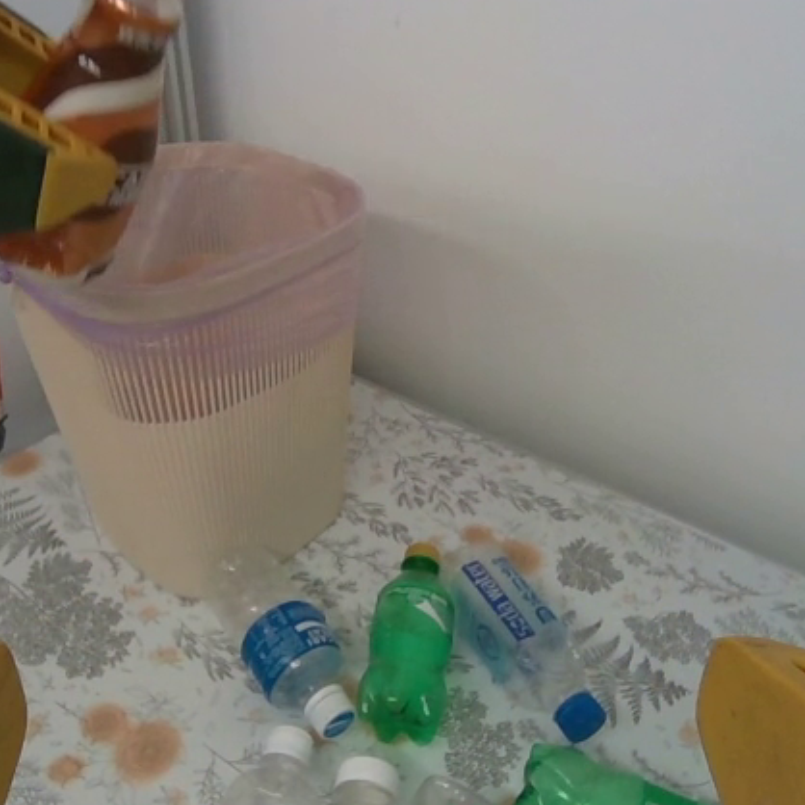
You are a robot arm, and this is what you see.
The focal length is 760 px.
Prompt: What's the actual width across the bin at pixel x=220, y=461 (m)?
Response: About 0.240 m.

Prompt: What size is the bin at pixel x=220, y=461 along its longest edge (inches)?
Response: About 15.1 in.

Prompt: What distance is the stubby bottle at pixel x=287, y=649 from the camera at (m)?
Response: About 0.524 m.

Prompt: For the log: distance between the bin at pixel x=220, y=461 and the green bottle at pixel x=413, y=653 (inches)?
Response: About 7.6 in.

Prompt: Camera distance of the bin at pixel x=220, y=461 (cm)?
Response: About 54.8 cm.

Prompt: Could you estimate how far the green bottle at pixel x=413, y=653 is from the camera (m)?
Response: About 0.530 m.

